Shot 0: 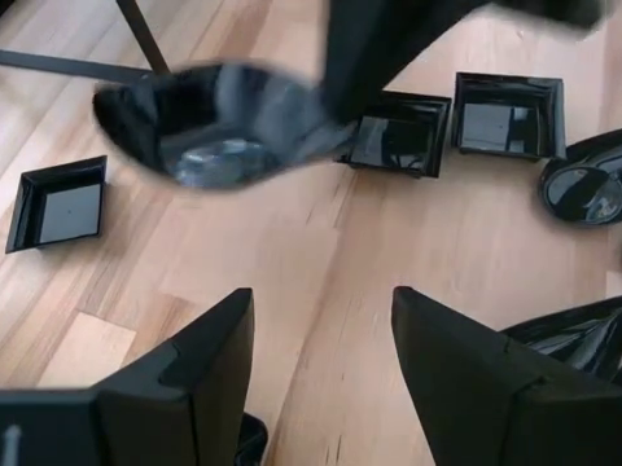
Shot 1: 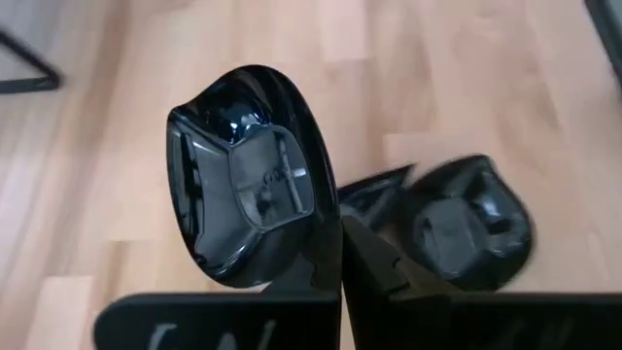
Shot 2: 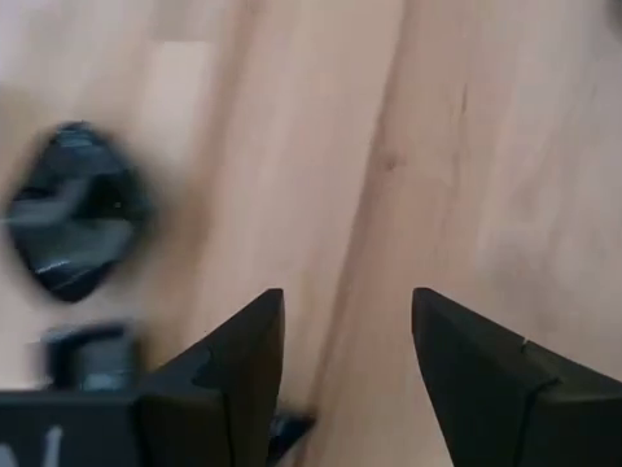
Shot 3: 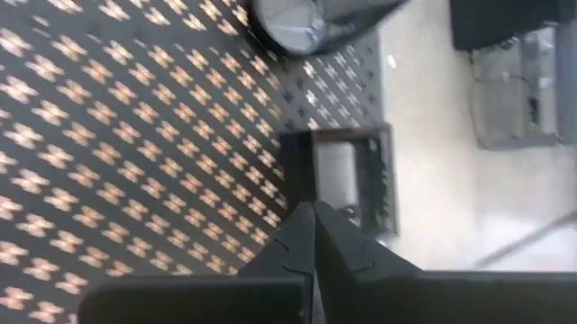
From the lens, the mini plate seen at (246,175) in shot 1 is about 13.6 cm away.
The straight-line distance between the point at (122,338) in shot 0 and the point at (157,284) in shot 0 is 3.6 cm.
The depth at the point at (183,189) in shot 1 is 14.9 cm.
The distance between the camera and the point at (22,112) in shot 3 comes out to 10.1 cm.
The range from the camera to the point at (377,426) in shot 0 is 19.9 cm.
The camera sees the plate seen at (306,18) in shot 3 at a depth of 15.2 cm.
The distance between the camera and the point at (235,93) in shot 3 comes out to 14.3 cm.
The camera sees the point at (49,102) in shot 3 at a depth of 10.5 cm.
